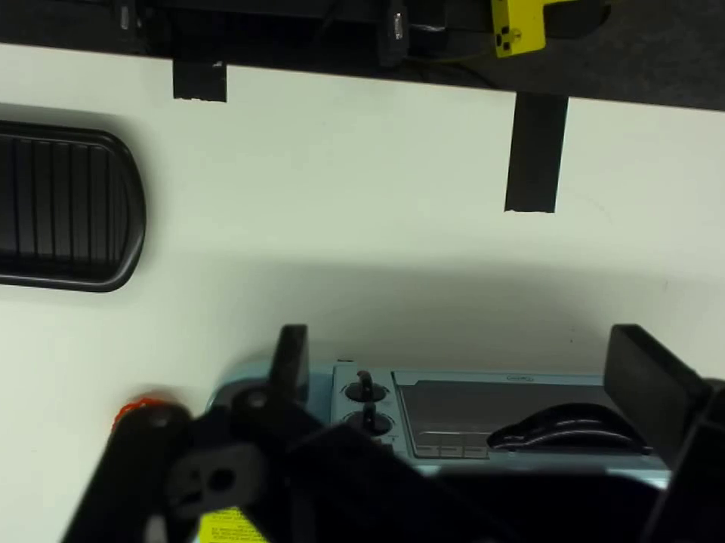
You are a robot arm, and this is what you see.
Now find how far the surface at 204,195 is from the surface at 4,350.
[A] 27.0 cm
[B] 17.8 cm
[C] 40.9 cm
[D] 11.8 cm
[A] 27.0 cm
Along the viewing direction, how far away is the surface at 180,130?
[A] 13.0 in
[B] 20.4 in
[B] 20.4 in
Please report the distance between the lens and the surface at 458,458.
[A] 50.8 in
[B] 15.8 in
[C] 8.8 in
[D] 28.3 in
[B] 15.8 in
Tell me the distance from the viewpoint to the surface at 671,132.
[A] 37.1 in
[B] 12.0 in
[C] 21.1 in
[C] 21.1 in
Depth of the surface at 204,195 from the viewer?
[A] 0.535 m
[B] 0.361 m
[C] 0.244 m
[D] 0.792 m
[A] 0.535 m
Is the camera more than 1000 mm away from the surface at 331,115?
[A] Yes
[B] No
[B] No
